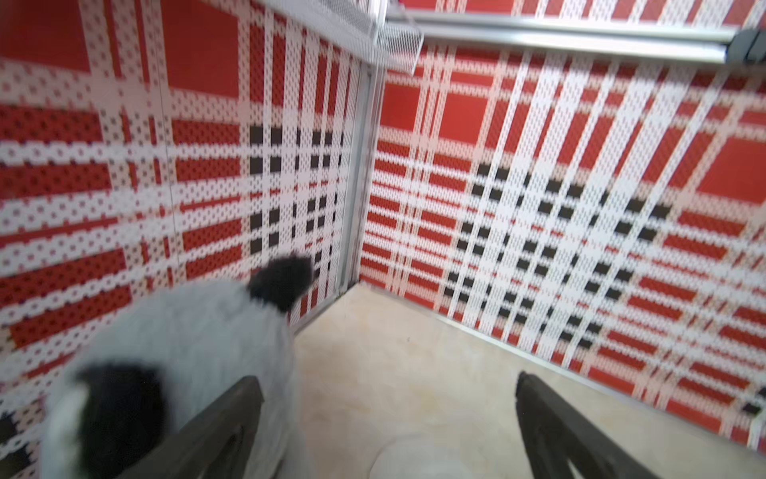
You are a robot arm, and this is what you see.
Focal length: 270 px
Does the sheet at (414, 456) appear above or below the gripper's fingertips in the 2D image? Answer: Below
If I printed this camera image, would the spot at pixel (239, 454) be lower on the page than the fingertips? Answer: Yes
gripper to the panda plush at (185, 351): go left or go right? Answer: Left
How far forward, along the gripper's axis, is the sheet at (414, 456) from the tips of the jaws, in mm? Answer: 96 mm
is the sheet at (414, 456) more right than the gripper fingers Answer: Yes
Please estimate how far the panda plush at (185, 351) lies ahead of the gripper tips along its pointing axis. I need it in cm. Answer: 1.4 cm
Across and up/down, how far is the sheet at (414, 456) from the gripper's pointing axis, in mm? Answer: 29 mm right and 241 mm down
